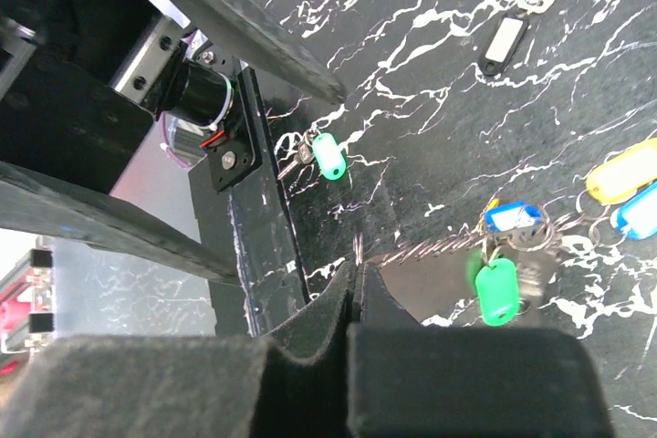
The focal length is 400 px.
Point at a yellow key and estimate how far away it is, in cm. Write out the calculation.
Position in the image: (650, 159)
Edge pixels: (625, 151), (645, 183)
Apparent span = √((645 - 625)² + (183 - 151)²) = 38 px
True span ≈ 2.2 cm
Depth = focal length · true span / apparent span = 400 · 2.2 / 38 = 23.2 cm
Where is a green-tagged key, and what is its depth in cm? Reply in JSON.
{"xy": [328, 154], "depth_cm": 34.9}
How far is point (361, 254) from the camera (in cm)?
31.9
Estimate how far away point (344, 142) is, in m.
0.348
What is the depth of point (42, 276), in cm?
65.0
